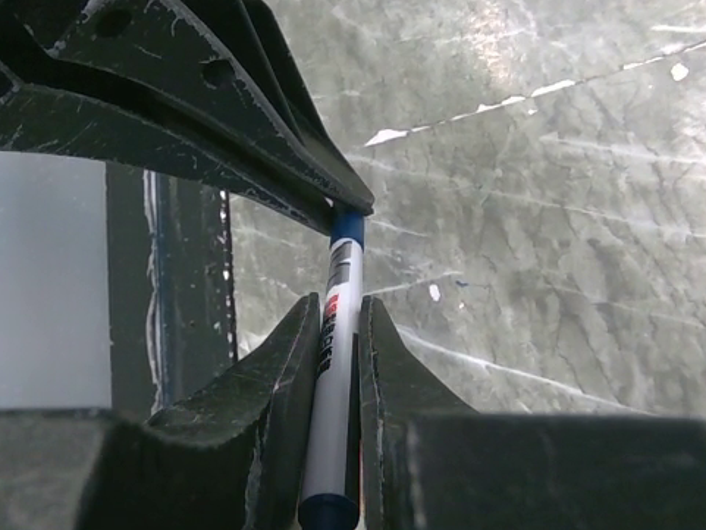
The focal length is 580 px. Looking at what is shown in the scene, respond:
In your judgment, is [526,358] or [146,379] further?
[146,379]

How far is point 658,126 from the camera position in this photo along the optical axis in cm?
23.4

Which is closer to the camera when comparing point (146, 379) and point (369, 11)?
point (369, 11)

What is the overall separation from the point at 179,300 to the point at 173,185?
3.07 inches

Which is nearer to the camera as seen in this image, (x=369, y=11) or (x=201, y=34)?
(x=201, y=34)

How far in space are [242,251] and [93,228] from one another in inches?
6.02

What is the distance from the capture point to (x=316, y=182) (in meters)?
0.179

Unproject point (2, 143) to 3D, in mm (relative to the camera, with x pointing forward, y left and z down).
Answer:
(120, 74, -26)

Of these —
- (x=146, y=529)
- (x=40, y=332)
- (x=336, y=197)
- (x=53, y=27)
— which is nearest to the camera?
(x=146, y=529)

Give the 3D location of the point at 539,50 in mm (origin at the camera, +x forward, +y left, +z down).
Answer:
(263, -87, -100)

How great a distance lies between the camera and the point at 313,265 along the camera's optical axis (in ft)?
1.070

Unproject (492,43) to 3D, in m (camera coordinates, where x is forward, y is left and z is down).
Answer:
(0.276, -0.068, -0.108)

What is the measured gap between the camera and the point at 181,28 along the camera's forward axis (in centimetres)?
12.1

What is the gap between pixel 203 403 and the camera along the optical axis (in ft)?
0.277

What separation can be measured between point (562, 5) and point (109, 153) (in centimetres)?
21.6

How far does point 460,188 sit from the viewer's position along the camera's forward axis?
28.0 cm

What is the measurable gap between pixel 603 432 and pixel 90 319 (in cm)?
44.9

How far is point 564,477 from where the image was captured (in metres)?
0.032

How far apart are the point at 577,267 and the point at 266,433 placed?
0.677ft

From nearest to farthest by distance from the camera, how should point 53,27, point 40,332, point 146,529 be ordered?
point 146,529 < point 53,27 < point 40,332

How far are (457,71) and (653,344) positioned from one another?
0.513 feet

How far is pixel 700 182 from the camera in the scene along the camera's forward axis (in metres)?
0.225

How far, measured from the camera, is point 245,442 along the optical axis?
6.3 cm
